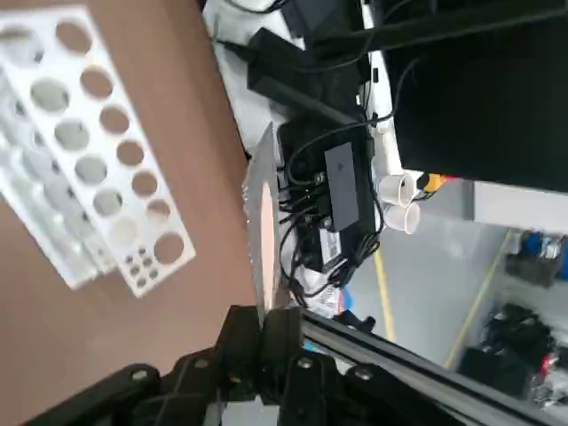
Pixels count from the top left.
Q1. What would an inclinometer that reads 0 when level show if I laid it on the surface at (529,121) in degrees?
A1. 85

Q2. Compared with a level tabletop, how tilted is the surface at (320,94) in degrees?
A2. 20

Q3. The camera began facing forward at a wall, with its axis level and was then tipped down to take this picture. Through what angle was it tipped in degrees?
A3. 41

